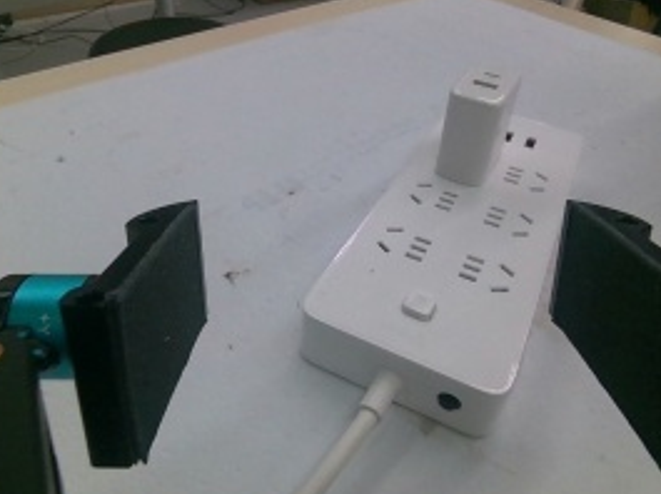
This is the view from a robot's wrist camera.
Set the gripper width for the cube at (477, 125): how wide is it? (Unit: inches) I'd say 1.3 inches.
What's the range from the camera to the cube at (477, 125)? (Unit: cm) Depth: 26.9 centimetres.
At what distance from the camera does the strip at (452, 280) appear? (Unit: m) Its depth is about 0.235 metres.
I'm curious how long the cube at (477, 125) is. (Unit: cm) That's around 6.0 centimetres.
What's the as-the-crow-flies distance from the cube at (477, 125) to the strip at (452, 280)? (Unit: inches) ~3.3 inches
